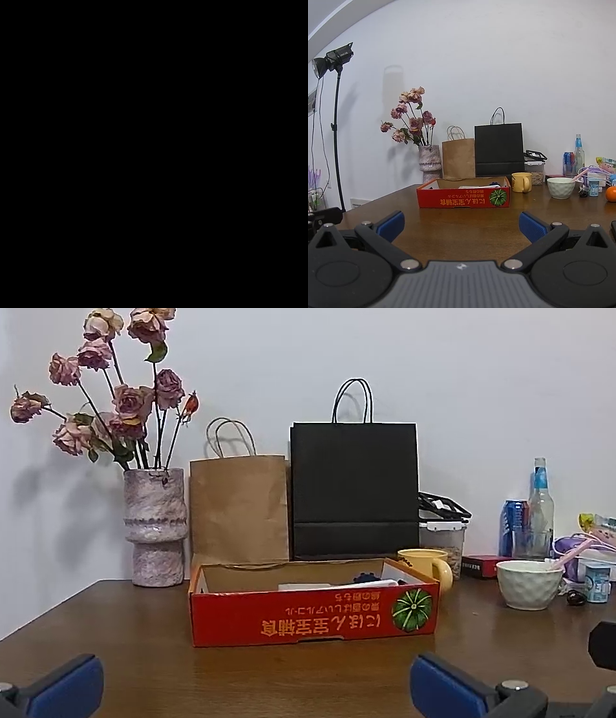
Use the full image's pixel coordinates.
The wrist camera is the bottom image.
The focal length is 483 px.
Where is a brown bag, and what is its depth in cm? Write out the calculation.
Location: (237, 509)
Edge pixels: (189, 491), (287, 489)
Apparent size = √((287 - 189)² + (491 - 489)²) = 98 px
True size ≈ 21.2 cm
Depth = focal length × true size / apparent size = 483 × 21.2 / 98 = 104.5 cm
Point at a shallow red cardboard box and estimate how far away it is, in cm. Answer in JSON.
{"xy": [313, 617], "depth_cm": 60.3}
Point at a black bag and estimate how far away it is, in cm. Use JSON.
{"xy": [355, 489], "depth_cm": 94.2}
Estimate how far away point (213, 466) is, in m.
1.018
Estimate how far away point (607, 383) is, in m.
0.991
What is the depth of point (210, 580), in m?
0.816
